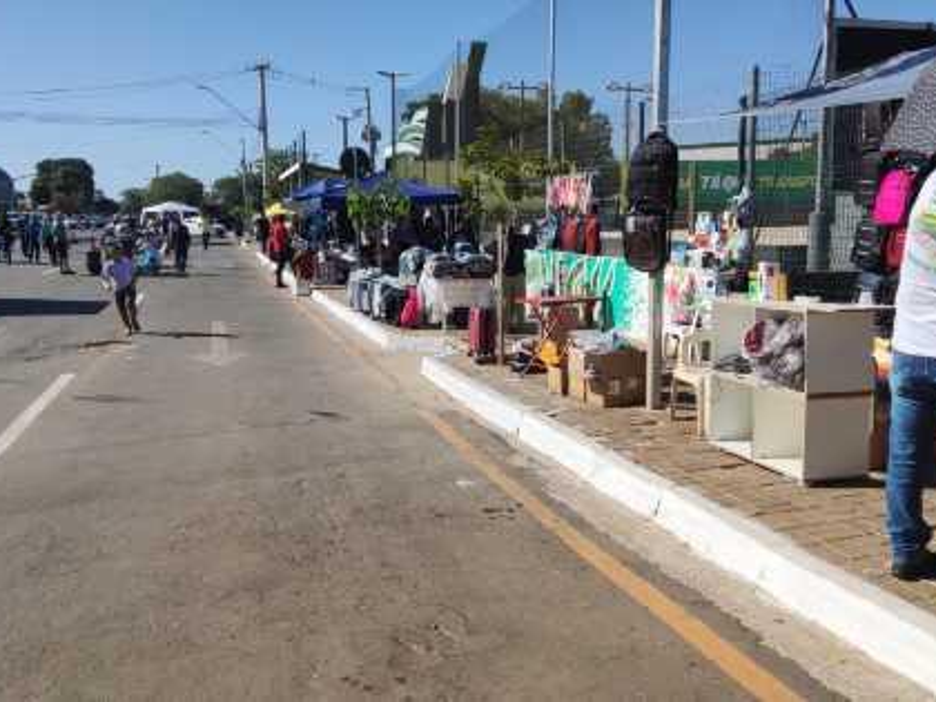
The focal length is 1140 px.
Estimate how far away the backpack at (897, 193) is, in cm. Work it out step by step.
Edges: (903, 167), (885, 227)
Physical size ≈ 38.9 cm
Size in pixels = sqrt((903 - 885)^2 + (227 - 167)^2) = 63 px
Distance from the camera = focal length * physical size / size in pixels = 1140 * 38.9 / 63 = 703.9 cm
